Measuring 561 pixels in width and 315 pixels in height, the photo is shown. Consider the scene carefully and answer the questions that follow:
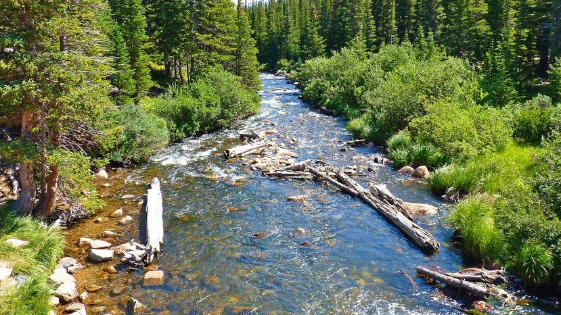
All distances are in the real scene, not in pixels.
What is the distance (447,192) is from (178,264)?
38.0 ft

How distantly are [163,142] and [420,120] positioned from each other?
16.3 m

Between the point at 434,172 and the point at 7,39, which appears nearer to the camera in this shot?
the point at 7,39

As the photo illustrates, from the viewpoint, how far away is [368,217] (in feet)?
49.8

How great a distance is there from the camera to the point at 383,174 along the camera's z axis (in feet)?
65.5

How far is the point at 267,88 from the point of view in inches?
2395

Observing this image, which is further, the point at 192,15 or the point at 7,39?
the point at 192,15

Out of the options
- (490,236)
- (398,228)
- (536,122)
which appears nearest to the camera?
(490,236)

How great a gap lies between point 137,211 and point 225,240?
179 inches

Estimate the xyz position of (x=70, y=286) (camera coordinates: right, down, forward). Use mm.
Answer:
(-5750, 3511, 10122)

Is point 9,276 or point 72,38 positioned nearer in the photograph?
point 9,276

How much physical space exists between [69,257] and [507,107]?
23931mm

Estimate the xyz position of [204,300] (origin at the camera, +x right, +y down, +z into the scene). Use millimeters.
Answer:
(-2085, 3912, 10275)

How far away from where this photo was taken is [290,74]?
70.6m

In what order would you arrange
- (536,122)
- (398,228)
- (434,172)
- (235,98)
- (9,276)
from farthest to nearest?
(235,98)
(536,122)
(434,172)
(398,228)
(9,276)

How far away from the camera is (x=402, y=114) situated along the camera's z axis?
25.8 meters

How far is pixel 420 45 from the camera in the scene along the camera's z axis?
50.8 meters

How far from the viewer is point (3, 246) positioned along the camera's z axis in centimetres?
1064

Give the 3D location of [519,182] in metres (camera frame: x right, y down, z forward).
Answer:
(7.27, 0.76, 11.56)

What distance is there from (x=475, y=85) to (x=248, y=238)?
23.2 meters

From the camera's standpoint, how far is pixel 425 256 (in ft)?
40.1

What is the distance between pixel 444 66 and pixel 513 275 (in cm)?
2059

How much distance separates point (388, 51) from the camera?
44.6 m
